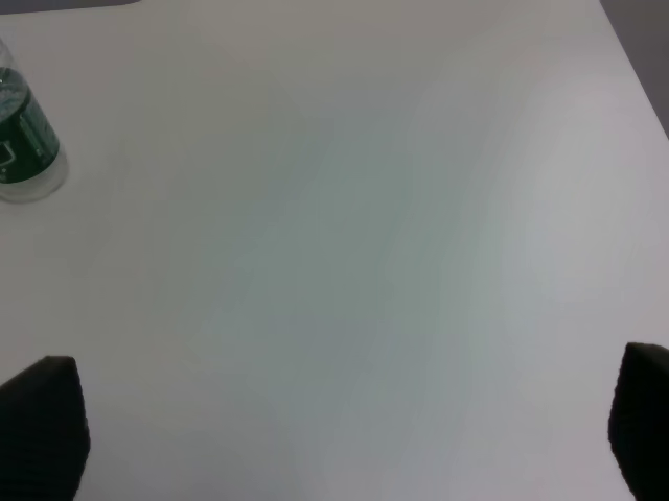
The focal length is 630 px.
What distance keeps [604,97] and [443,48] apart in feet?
0.40

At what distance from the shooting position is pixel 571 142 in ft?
1.39

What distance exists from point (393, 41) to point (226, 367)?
29.4 centimetres

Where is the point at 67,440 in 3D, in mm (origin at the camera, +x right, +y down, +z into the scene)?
(-47, 33, 112)

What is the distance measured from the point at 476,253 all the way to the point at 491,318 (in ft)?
0.15

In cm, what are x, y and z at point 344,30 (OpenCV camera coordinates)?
(1.0, -17.5, 49.6)

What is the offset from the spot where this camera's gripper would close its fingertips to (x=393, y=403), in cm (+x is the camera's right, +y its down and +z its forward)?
(2.6, 4.4, 19.4)

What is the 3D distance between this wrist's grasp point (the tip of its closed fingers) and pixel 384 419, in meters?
0.20

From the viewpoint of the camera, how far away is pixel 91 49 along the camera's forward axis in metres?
0.48

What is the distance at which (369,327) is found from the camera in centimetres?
34.0

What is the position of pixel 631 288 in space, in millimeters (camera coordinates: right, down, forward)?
(167, 19, 355)

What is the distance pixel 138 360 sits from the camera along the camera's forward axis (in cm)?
32.7

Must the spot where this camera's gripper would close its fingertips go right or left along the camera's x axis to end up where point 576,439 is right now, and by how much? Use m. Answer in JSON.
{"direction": "right", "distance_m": 0.112}

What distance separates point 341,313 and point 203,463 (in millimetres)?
104

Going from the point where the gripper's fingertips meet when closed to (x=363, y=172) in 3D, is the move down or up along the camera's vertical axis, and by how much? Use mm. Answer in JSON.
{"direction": "up", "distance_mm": 84}

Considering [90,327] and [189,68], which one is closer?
[90,327]

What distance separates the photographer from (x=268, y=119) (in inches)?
17.14

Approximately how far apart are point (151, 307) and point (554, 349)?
21.7cm

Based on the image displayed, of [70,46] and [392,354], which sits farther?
[70,46]

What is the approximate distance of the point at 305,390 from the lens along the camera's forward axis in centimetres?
31.8

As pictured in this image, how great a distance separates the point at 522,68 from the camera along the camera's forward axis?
0.47 metres

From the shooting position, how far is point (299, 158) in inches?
16.30

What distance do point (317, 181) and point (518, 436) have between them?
194 mm

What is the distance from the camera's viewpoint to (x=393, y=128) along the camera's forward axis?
0.43m
